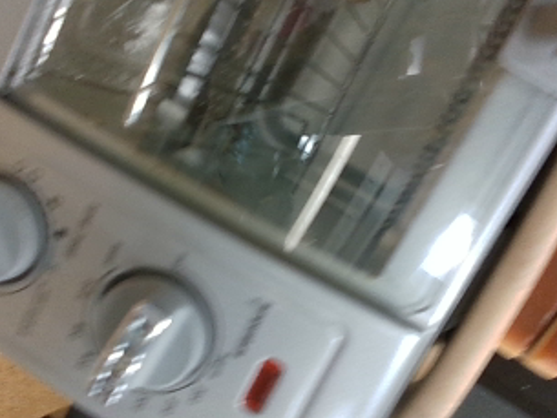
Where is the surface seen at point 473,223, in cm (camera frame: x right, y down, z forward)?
(5.9, 0.4, 17.0)

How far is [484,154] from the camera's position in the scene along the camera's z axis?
0.545 feet

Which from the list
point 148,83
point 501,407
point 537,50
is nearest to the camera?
point 537,50

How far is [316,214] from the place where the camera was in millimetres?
179

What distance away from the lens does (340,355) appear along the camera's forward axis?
6.74 inches

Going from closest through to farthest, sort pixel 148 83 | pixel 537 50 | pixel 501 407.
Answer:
pixel 537 50 → pixel 148 83 → pixel 501 407

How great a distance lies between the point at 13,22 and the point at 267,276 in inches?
4.74

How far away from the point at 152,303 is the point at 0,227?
58 mm

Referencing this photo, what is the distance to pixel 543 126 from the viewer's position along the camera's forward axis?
163 mm

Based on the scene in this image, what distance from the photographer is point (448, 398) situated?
0.623ft

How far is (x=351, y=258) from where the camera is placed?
6.85 inches

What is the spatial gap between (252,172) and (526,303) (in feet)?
0.373

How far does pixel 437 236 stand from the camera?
6.74 inches

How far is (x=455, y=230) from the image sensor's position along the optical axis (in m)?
0.170

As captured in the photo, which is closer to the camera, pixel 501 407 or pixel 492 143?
pixel 492 143

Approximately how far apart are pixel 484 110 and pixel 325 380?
9.4 centimetres

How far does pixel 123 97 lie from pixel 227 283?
71 mm

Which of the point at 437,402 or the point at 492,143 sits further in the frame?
the point at 437,402

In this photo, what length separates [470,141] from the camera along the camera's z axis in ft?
0.544

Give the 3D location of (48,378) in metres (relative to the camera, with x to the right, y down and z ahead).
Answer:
(-0.075, 0.056, 0.185)

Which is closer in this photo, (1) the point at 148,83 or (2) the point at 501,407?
(1) the point at 148,83

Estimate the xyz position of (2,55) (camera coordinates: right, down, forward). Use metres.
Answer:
(-0.092, -0.051, 0.189)
